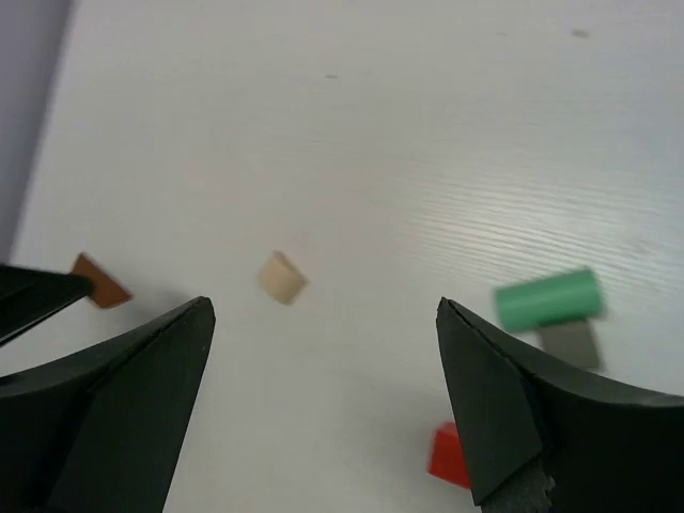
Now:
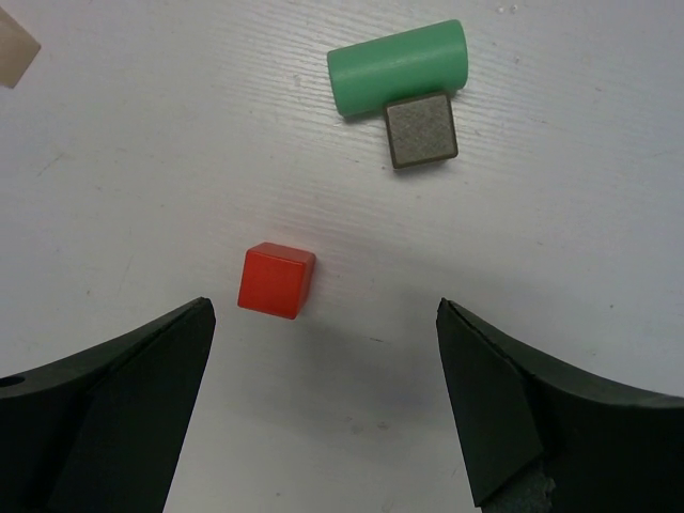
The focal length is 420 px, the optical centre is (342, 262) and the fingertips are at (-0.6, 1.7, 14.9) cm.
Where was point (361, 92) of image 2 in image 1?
[520, 317]
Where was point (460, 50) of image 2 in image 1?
[591, 288]
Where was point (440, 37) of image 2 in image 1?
[575, 280]
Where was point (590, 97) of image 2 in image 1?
out of view
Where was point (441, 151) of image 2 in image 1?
[587, 364]
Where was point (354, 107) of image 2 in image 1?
[515, 327]
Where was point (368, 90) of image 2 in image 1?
[524, 316]
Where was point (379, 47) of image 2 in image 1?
[530, 287]
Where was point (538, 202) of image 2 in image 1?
out of view
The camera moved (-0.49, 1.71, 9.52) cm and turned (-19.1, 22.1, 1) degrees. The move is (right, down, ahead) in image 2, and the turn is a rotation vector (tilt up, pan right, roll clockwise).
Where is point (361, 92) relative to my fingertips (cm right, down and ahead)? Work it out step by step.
Same point in image 1: (520, 317)
Lens distortion: small
Corrected for the turn = (520, 317) rotated by (19.1, -22.1, -1) degrees = (348, 173)
Parallax in y = 173 − 92 = 81 px
Pixels from centre = 173 − 262 = -89 px
Depth = (focal length × move down − pixels from centre × move ahead) ÷ parallax = (420 × 1.71 − (-89) × 9.52) ÷ 81 = (718.2 − (-847.28)) ÷ 81 = 1565.48 ÷ 81 = 19.3 cm
Right of the camera = (x − centre x) × depth ÷ focal length = (361 − 342) × 19.3 ÷ 420 = 0.9 cm
Down from the camera = (y − centre y) × depth ÷ focal length = (92 − 262) × 19.3 ÷ 420 = -7.8 cm
From the fingertips = (right, down, depth) − fingertips = (0.9, -7.8, 19.3) − (-0.6, 1.7, 14.9) = (1.5, -9.5, 4.4) cm
Would closing now pinch that exact spot? no
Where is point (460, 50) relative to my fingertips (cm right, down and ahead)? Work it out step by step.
Same point in image 1: (591, 288)
Lens distortion: small
Corrected for the turn = (591, 288) rotated by (19.1, -22.1, -1) degrees = (408, 147)
Parallax in y = 147 − 50 = 97 px
Pixels from centre = 147 − 262 = -115 px
Depth = (focal length × move down − pixels from centre × move ahead) ÷ parallax = (420 × 1.71 − (-115) × 9.52) ÷ 97 = (718.2 − (-1094.8)) ÷ 97 = 1813 ÷ 97 = 18.7 cm
Right of the camera ≈ 5.3 cm
Down from the camera ≈ -9.6 cm
From the fingertips = (right, down, depth) − fingertips = (5.3, -9.6, 18.7) − (-0.6, 1.7, 14.9) = (5.9, -11.3, 3.8) cm
Would closing now pinch that exact spot? no
